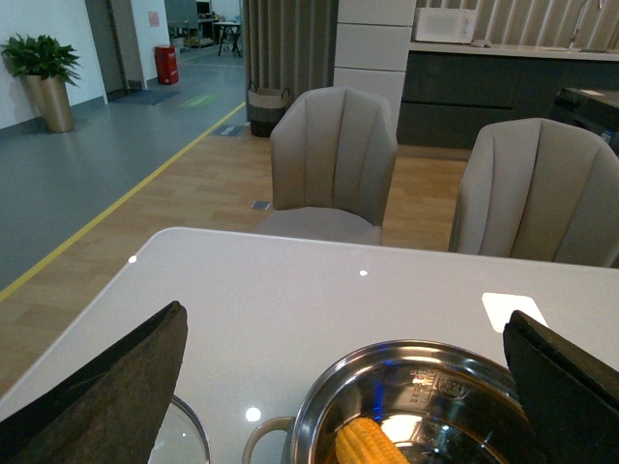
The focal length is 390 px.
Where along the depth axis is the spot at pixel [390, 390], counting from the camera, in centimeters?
It's about 37.3 centimeters away.
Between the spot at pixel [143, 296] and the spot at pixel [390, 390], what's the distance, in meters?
It's about 0.458 meters.
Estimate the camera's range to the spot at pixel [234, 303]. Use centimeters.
The depth is 64.4 centimeters.
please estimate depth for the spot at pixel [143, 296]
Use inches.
That's 25.7 inches.
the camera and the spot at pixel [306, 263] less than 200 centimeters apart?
yes
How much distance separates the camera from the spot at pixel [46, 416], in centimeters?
Somewhere near 6.2 centimeters.
